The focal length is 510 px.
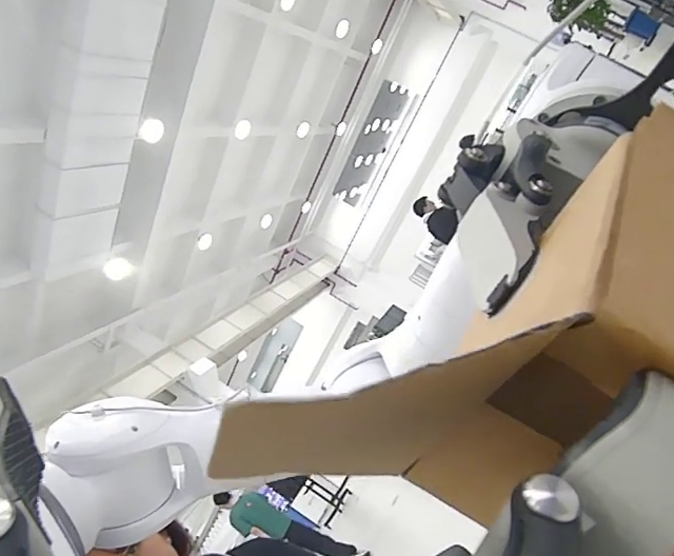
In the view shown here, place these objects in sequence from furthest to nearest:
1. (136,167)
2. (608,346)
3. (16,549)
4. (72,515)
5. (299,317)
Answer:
(299,317) → (136,167) → (72,515) → (608,346) → (16,549)

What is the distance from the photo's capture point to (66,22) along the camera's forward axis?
370.8 centimetres

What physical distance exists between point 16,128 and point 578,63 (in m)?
4.354

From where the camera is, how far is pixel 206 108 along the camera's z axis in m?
4.754

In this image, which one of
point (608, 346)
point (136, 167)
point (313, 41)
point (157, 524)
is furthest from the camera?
point (313, 41)

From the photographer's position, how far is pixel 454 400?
0.366 ft

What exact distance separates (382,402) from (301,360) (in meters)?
5.988

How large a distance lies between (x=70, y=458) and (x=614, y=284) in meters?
0.453

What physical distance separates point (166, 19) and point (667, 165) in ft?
16.448

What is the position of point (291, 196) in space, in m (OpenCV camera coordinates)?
(-0.588, -1.039, 6.457)

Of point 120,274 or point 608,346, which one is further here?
point 120,274

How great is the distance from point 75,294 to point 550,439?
5.004m

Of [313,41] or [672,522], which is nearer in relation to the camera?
[672,522]

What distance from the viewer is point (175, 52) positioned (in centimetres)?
440.7

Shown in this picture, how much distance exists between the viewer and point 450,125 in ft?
18.008

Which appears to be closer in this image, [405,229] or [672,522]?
[672,522]

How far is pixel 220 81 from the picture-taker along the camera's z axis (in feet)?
15.609

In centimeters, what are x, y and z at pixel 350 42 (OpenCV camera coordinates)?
(13.3, -262.8, 590.2)

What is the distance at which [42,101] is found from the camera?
3792mm

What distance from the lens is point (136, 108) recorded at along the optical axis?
4248 mm

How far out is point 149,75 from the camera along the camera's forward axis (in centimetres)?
429.0

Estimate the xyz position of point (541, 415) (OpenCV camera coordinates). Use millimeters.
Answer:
(48, 32, 117)

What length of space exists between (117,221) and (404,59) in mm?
3551
